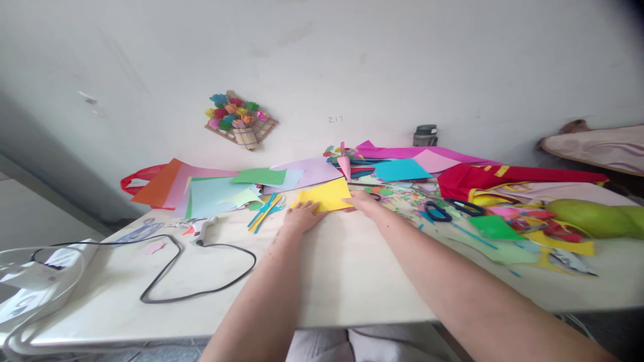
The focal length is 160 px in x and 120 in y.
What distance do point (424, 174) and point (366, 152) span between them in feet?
0.929

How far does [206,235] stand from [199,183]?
0.306 metres

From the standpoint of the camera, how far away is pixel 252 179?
25.10 inches

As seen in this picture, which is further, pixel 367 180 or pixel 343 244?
pixel 367 180

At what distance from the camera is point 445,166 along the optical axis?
51.5 cm

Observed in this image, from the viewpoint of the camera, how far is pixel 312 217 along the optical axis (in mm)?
361

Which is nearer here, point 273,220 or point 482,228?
point 482,228

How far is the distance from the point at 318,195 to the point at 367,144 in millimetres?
460

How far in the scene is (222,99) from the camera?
0.569 m

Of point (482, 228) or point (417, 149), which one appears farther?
point (417, 149)

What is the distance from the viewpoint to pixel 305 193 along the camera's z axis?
53.5 cm

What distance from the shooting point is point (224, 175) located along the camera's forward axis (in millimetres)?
657

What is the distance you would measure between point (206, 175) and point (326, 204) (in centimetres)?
50.7

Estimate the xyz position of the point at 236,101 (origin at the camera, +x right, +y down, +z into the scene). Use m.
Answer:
(-0.308, -0.398, 0.605)

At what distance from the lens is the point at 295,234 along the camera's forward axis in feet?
0.957

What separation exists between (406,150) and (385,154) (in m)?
0.086

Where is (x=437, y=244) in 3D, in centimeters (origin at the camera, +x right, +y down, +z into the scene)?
(17.2, 12.4, 22.4)

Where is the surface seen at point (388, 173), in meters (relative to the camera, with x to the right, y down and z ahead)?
(0.249, -0.028, 0.547)

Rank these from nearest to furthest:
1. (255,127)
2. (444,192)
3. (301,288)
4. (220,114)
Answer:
1. (301,288)
2. (444,192)
3. (220,114)
4. (255,127)

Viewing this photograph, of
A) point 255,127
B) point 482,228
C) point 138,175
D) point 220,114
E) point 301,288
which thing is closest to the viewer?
point 301,288

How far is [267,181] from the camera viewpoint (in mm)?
621

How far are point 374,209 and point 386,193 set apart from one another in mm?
177

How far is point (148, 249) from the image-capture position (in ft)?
1.237
